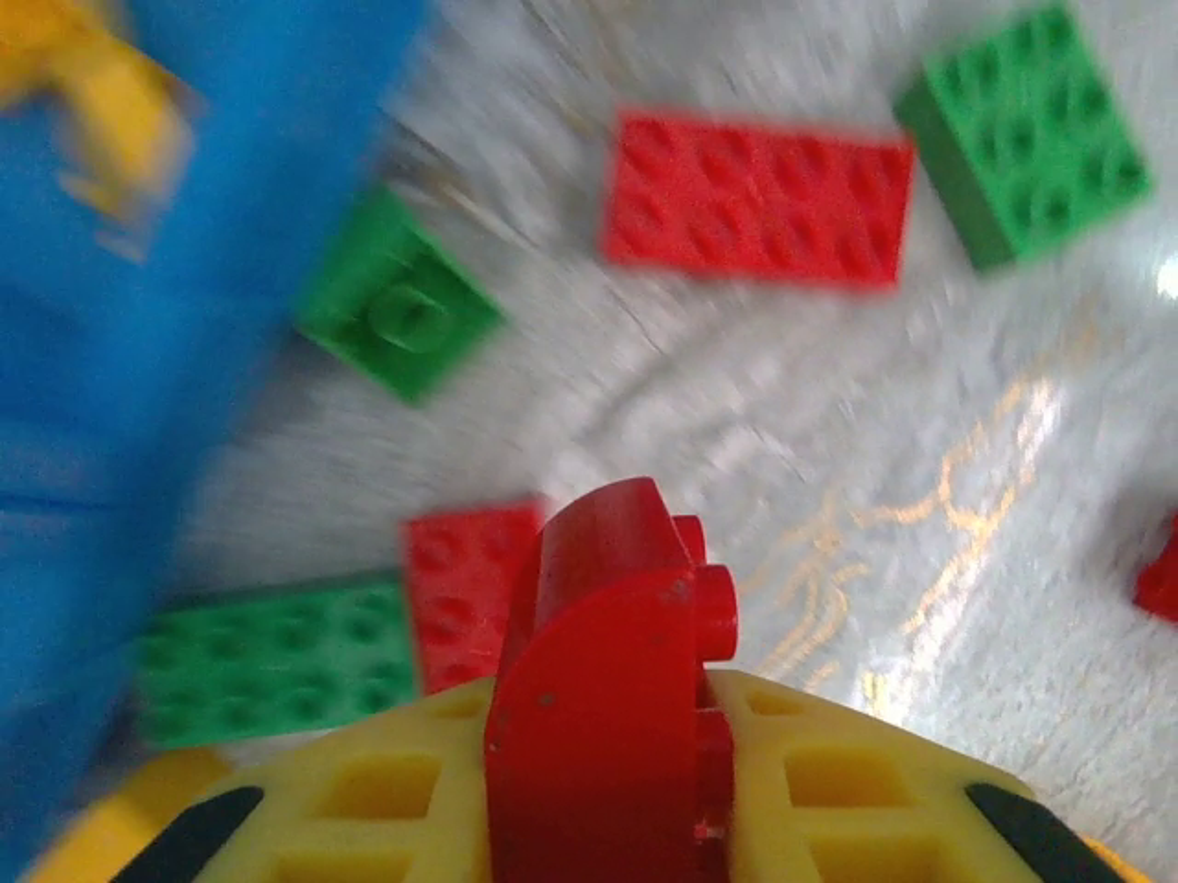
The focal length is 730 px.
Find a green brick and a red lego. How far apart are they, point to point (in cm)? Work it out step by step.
Green brick: at (1027, 155), depth ≈ 14.9 cm
Red lego: at (766, 203), depth ≈ 15.2 cm
Offset across the image ≈ 5.5 cm
Depth offset = 15.2 - 14.9 = 0.3 cm
Straight-line distance = √(offset across the image² + depth offset²) = √(5.5² + 0.3²) = 5.5 cm
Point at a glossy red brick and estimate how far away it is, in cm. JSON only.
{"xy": [464, 556], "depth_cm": 15.9}
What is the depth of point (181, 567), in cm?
18.2
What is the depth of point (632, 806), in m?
0.067
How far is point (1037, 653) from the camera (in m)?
0.175
